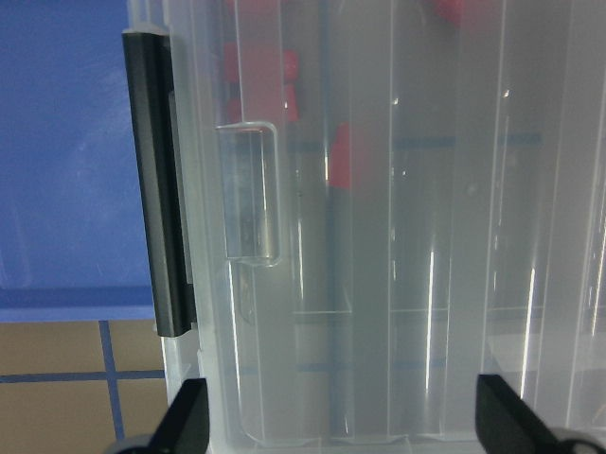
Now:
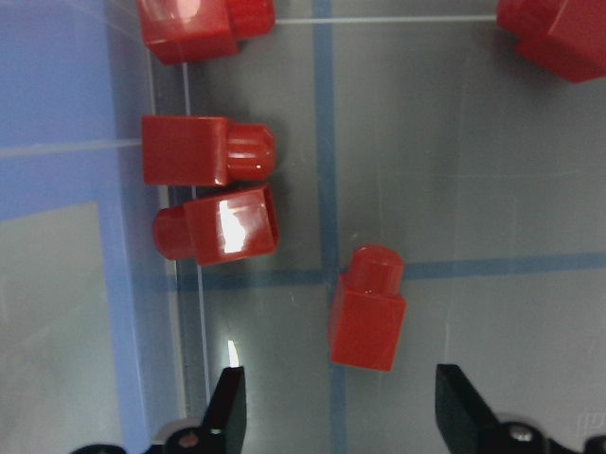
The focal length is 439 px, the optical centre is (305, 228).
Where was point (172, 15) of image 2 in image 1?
out of view
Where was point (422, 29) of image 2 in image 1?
out of view
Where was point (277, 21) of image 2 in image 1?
out of view
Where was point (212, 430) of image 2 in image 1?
on the gripper
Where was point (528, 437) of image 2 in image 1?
on the gripper
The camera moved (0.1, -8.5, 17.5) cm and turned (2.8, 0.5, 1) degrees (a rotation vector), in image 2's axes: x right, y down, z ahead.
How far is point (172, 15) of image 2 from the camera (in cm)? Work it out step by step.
Same point in image 1: out of view, so can't triangulate
Estimated depth ≈ 18.3 cm
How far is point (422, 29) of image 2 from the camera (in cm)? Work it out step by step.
Same point in image 1: out of view, so can't triangulate
Estimated depth ≈ 22.2 cm
